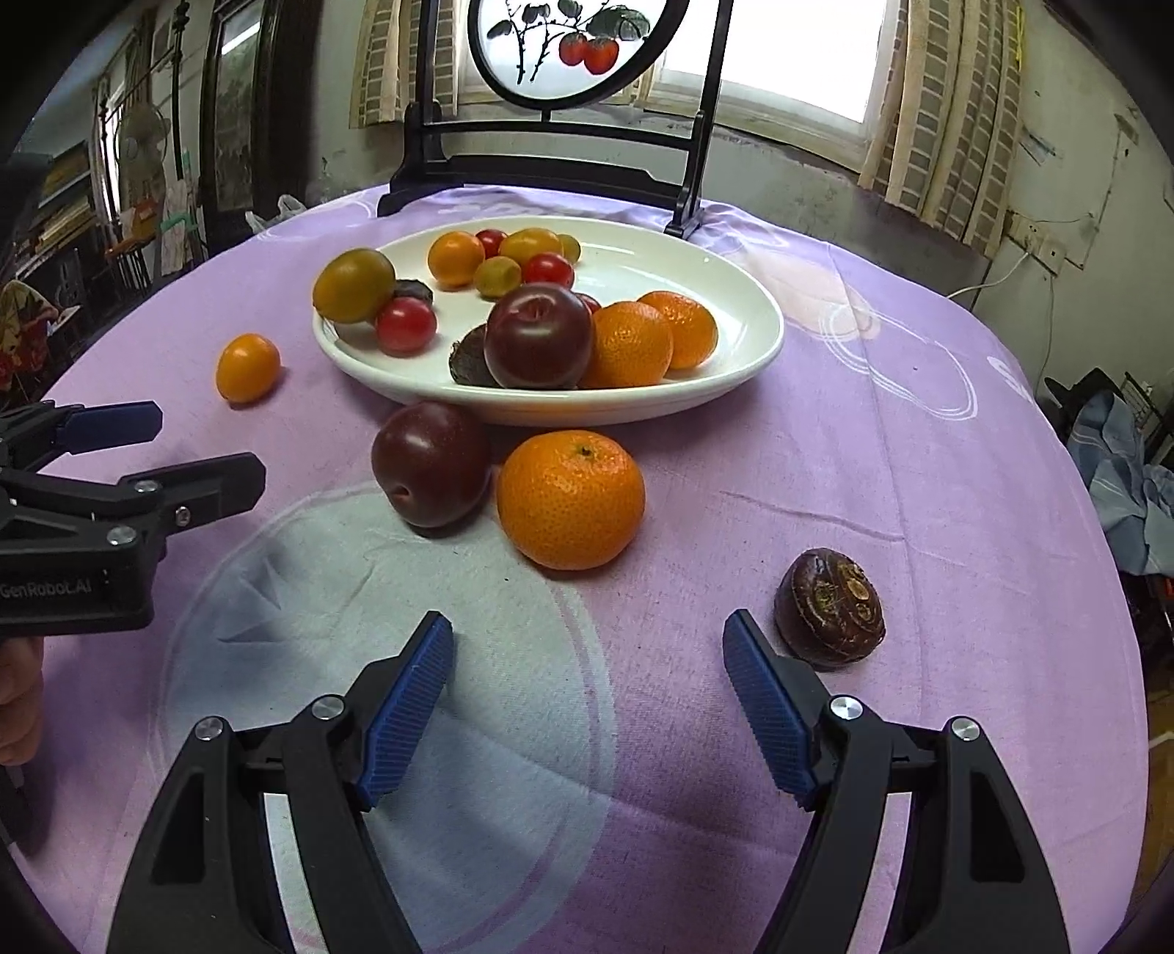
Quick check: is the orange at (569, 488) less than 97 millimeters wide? Yep
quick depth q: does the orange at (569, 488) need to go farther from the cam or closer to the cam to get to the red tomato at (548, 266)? farther
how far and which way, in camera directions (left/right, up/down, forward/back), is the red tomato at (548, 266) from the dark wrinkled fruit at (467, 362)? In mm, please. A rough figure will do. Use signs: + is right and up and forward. 25, 81, 69
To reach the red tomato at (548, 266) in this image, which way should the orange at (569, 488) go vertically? up
